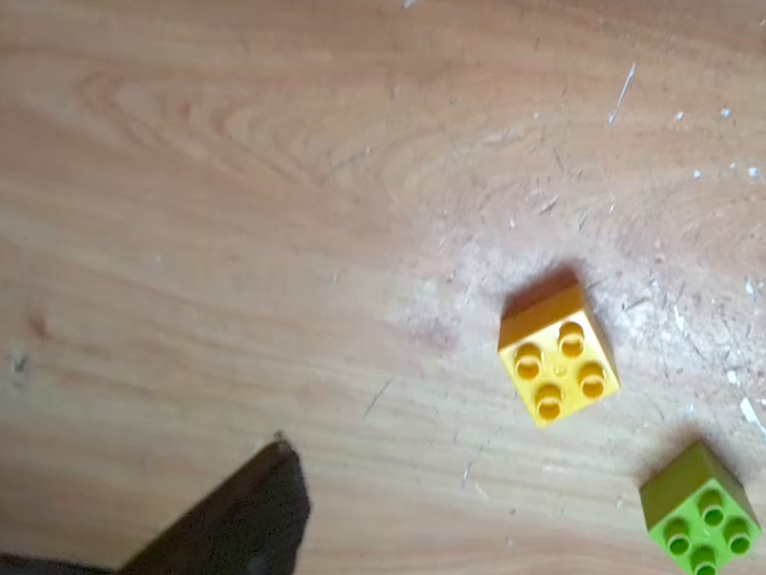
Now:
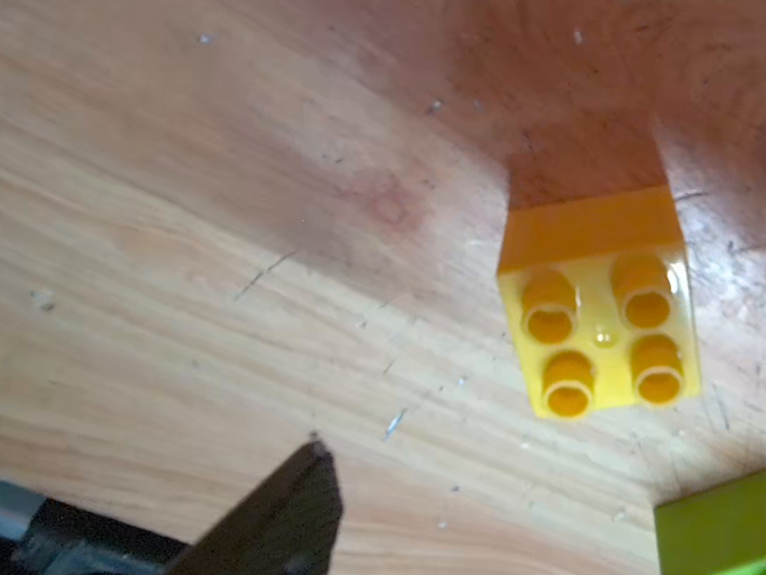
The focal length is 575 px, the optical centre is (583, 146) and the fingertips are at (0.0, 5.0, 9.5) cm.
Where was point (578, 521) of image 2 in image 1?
[595, 515]
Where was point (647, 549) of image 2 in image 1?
[641, 523]
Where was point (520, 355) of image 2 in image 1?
[520, 392]
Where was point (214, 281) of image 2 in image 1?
[352, 408]
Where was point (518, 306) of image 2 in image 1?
[512, 366]
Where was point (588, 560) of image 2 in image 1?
[610, 544]
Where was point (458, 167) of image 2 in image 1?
[470, 305]
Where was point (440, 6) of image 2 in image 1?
[444, 229]
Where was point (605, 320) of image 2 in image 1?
[557, 360]
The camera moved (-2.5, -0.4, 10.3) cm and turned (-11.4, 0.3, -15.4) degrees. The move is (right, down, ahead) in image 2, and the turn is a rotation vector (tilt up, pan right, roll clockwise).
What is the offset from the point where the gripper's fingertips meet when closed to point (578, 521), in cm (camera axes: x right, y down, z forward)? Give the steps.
Same point in image 1: (595, 515)
Lens distortion: small
Without the rotation = (595, 515) rotated by (11.4, -0.3, 15.4) degrees = (516, 362)
Shift in y = 362 - 521 = -159 px
Pixels from centre = 362 - 146 = 216 px
Depth = (focal length × move down - pixels from centre × move ahead) / shift = (575 × (-0.4) - 216 × 10.3) / (-159) = (-230 - 2224.8) / (-159) = -2454.8 / (-159) = 15.4 cm
Right of the camera ≈ -0.1 cm
Down from the camera ≈ 9.4 cm
From the fingertips = (right, down, depth) - fingertips = (-0.1, 9.4, 15.4) - (0.0, 5.0, 9.5) = (-0.1, 4.4, 5.9) cm
Between the fingers? no
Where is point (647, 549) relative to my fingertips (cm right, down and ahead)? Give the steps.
Same point in image 1: (641, 523)
Lens distortion: small
Without the rotation = (641, 523) rotated by (11.4, -0.3, 15.4) degrees = (555, 379)
Shift in y = 379 - 549 = -170 px
Pixels from centre = 379 - 146 = 233 px
Depth = (focal length × move down - pixels from centre × move ahead) / shift = (575 × (-0.4) - 233 × 10.3) / (-170) = (-230 - 2399.9) / (-170) = -2629.9 / (-170) = 15.5 cm
Right of the camera ≈ 1.7 cm
Down from the camera ≈ 10.2 cm
From the fingertips = (right, down, depth) - fingertips = (1.7, 10.2, 15.5) - (0.0, 5.0, 9.5) = (1.7, 5.2, 6.0) cm
Between the fingers? no
